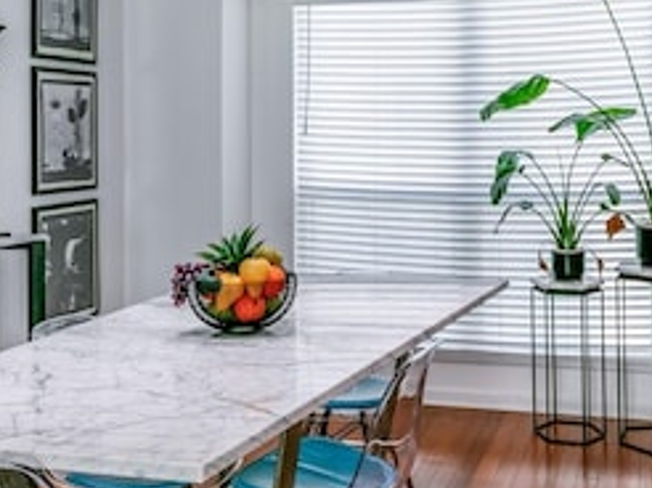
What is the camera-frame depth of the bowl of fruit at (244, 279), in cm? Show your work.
Edge pixels: (196, 316), (282, 254)
Actual span across the line of sight ≈ 27.8 cm
Span in the image = sqrt((282 - 196)^2 + (316 - 254)^2) = 106 px
Focal length ≈ 950 px
Distance from the camera = focal length * actual span / span in the image = 950 * 27.8 / 106 = 249.2 cm
